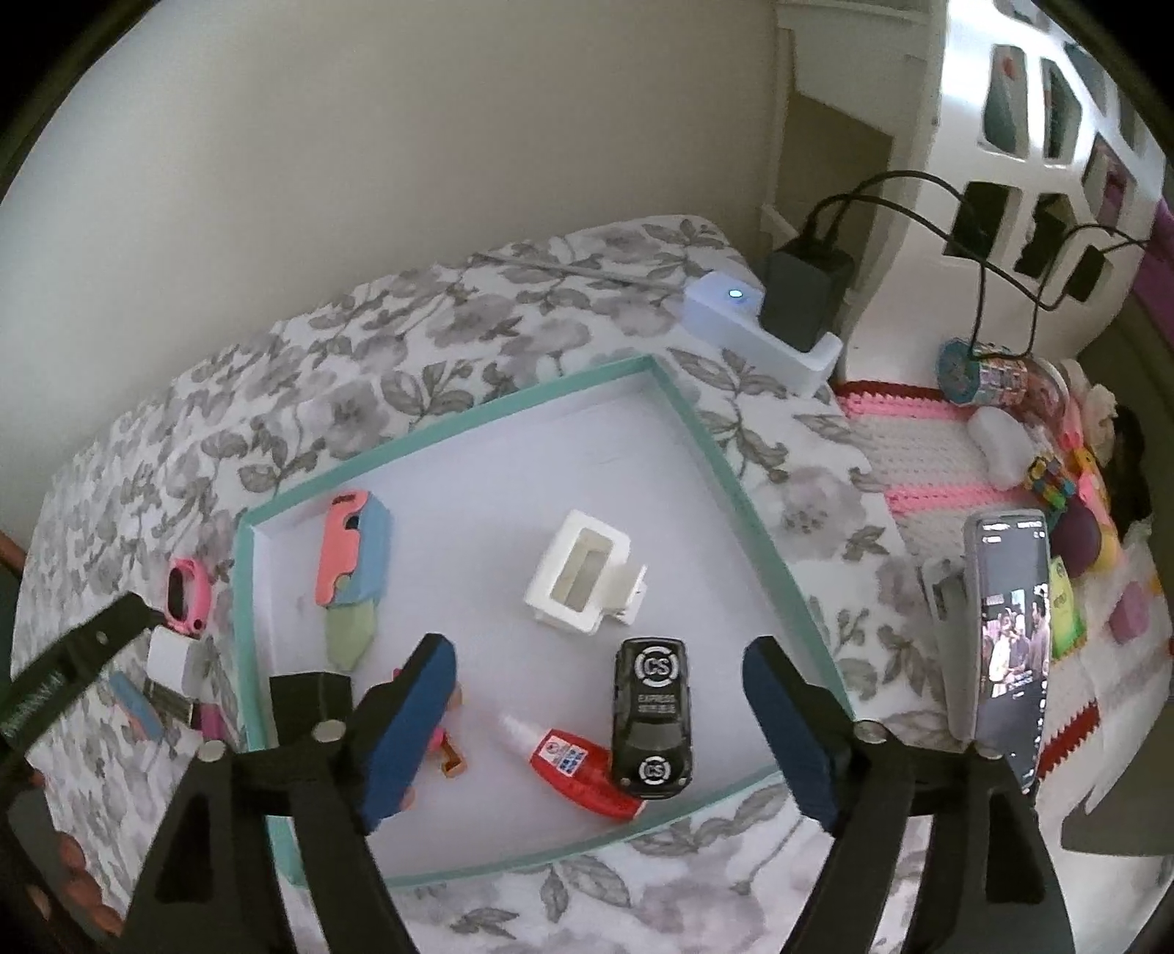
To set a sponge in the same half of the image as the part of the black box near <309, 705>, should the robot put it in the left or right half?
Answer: left
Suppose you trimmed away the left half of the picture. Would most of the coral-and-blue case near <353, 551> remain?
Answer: no
